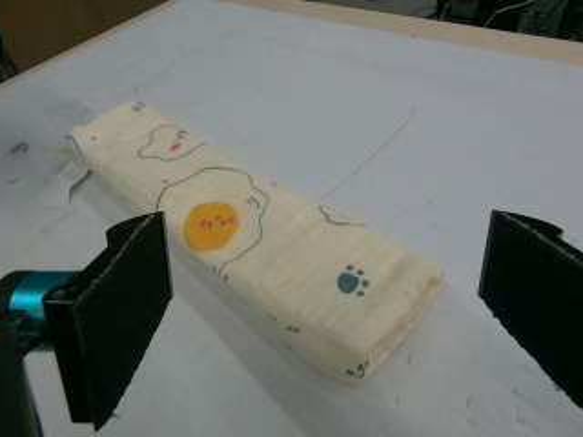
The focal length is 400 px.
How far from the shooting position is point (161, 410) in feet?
0.597

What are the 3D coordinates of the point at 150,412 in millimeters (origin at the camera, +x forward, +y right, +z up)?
(182, -66, -90)

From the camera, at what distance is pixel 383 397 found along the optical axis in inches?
6.71

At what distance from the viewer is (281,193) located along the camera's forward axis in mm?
231

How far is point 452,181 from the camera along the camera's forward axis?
25.0 centimetres

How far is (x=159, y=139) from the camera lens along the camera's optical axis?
0.298m

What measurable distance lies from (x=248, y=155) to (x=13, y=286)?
240 mm

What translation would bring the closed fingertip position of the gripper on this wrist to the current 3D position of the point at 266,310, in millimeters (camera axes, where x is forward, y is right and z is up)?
(68, -18, -36)

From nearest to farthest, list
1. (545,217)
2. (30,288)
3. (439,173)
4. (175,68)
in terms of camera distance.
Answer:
(30,288)
(545,217)
(439,173)
(175,68)

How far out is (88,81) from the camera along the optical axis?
455mm

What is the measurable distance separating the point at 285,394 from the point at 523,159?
20.4cm

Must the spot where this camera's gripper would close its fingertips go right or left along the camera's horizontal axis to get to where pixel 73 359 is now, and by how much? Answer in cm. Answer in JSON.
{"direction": "left", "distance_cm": 4.2}

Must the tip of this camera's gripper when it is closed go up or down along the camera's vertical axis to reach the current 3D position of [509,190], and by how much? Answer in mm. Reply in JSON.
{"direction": "up", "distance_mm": 23}

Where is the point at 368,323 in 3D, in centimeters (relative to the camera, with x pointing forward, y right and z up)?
(16.1, 3.1, -4.2)

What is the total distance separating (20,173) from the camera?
0.344m

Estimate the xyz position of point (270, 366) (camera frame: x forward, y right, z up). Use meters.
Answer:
(0.188, -0.010, -0.071)

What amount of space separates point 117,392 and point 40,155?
0.360 meters

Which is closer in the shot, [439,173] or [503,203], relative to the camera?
[503,203]

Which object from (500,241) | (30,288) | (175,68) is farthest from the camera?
(175,68)

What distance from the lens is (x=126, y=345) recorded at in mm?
77

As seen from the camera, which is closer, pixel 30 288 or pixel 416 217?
pixel 30 288

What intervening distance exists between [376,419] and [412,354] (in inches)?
1.33

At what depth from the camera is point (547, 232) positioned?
84 millimetres

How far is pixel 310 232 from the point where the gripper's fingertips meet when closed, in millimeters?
93

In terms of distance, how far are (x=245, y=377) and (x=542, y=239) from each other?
0.479 ft

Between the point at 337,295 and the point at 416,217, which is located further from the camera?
the point at 416,217

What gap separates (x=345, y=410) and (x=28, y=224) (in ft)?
0.866
